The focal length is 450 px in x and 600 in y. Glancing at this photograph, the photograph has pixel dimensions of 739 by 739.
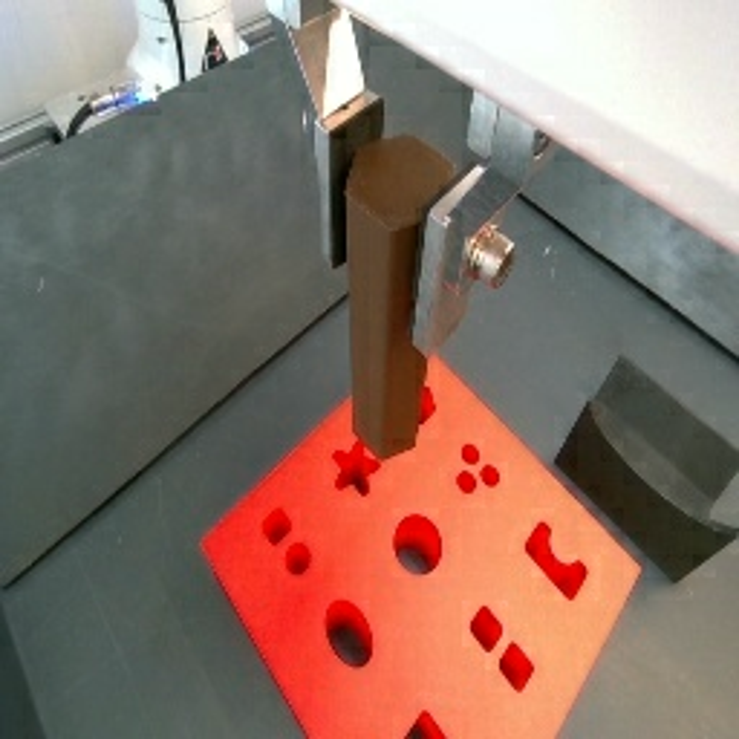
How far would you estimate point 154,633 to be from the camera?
340mm

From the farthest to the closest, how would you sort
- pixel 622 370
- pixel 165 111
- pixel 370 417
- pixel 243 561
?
pixel 622 370 → pixel 165 111 → pixel 243 561 → pixel 370 417

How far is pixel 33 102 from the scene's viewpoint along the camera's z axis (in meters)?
0.677

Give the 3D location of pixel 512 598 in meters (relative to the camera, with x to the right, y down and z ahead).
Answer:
(0.105, 0.118, 0.313)

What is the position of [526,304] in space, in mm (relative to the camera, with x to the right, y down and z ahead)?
(189, -58, 515)

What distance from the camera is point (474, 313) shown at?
505 mm

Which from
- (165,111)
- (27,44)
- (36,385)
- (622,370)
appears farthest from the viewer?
(27,44)

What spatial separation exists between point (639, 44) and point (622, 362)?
1.420ft

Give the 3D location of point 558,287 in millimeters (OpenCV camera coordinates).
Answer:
(233, -76, 531)

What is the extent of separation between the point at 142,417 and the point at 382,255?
33.5cm

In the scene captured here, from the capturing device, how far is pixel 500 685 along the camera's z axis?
0.287m

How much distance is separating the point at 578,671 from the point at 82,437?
0.395 meters

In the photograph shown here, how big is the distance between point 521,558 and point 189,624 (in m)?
0.252

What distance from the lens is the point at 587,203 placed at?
55.1cm

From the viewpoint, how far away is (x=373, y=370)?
0.542 ft

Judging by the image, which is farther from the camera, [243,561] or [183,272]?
[183,272]

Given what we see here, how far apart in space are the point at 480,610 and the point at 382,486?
9.6 cm

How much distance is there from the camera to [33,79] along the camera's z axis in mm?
666

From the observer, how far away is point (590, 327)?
50.2 cm

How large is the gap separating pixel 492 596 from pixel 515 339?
24.0cm

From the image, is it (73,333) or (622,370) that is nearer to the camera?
(73,333)

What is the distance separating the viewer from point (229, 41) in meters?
0.539
